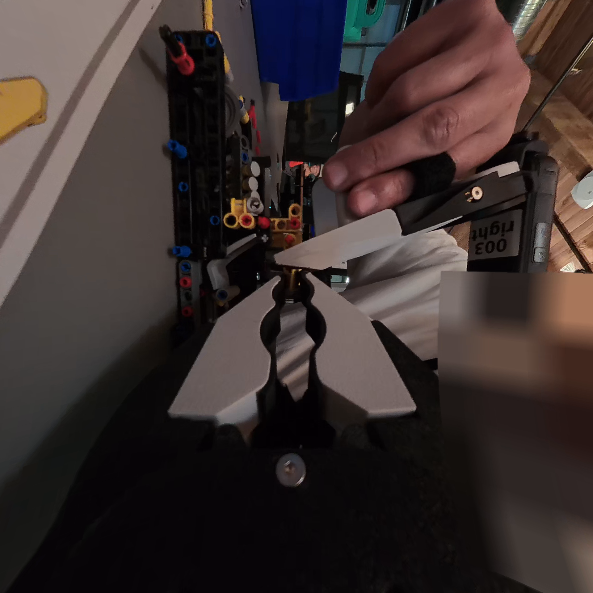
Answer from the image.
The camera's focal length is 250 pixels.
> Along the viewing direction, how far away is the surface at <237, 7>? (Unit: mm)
About 224 millimeters
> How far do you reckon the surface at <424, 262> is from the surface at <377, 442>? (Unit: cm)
About 38.2 centimeters
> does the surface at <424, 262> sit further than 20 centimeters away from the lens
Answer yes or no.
Yes
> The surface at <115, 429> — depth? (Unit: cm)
About 6.0 centimeters
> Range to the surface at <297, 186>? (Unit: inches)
About 138.6 inches
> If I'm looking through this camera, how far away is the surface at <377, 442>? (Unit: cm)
About 6.0 centimeters
